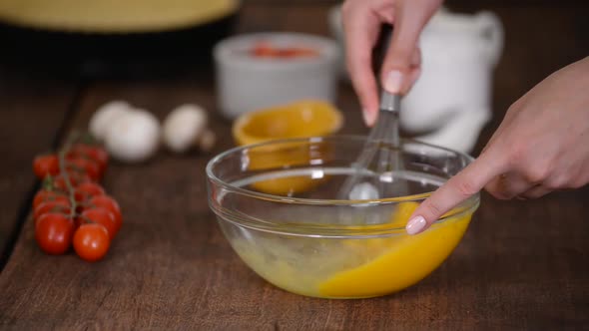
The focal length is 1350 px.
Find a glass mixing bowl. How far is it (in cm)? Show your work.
Position in the image: (330, 223)
Opposite edges: (209, 201), (464, 229)
Span in pixels = sqrt((464 - 209)**2 + (229 - 201)**2) = 257 px
Real span ~ 17.6 cm
Distance = focal length * real span / span in pixels = 1350 * 17.6 / 257 = 92.5 cm
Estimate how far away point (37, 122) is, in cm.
131.3
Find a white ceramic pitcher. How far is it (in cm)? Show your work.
Position in the image: (454, 79)
Opposite edges: (436, 144), (471, 15)
Span in pixels = sqrt((471 - 436)**2 + (144 - 15)**2) = 134 px
Real span ~ 12.7 cm
Distance = focal length * real span / span in pixels = 1350 * 12.7 / 134 = 127.9 cm
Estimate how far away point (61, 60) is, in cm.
140.1
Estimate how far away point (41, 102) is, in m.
1.376
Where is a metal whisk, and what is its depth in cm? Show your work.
Position in the image: (377, 157)
Opposite edges: (364, 198), (396, 95)
Span in pixels = sqrt((396 - 364)**2 + (198 - 95)**2) = 108 px
Real span ~ 8.2 cm
Distance = focal length * real span / span in pixels = 1350 * 8.2 / 108 = 102.5 cm
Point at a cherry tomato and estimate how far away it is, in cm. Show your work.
Position in the image: (54, 232)
Opposite edges: (52, 212), (56, 254)
Span in pixels = sqrt((56 - 52)**2 + (254 - 212)**2) = 42 px
Real span ~ 3.1 cm
Distance = focal length * real span / span in pixels = 1350 * 3.1 / 42 = 99.6 cm
